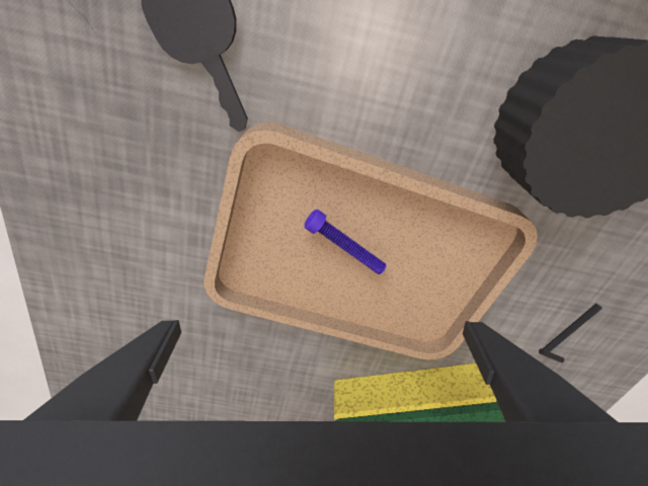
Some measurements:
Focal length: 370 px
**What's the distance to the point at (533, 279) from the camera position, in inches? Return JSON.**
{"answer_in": 6.6}

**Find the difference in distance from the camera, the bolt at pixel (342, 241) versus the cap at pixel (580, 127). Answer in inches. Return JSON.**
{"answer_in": 1.6}

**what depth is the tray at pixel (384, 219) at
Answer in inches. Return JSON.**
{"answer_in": 5.9}

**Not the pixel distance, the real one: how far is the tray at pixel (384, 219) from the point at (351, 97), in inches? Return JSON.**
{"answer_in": 1.9}

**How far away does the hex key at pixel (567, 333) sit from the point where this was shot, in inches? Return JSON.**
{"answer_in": 7.2}

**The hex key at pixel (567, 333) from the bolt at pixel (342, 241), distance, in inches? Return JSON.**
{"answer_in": 5.0}

